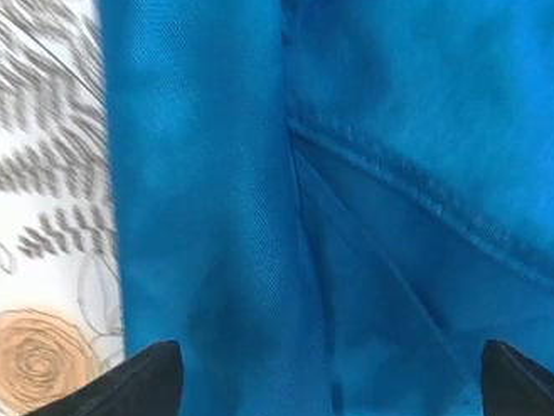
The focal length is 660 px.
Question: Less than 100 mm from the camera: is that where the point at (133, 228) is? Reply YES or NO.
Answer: NO

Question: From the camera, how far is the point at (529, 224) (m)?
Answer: The depth is 0.161 m.

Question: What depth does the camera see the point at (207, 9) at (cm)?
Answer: About 15.0 cm.

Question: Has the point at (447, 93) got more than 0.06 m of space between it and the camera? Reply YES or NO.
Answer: YES

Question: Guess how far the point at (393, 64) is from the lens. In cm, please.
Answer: Around 15.9 cm.

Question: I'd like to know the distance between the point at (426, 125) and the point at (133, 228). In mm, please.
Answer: roughly 77 mm

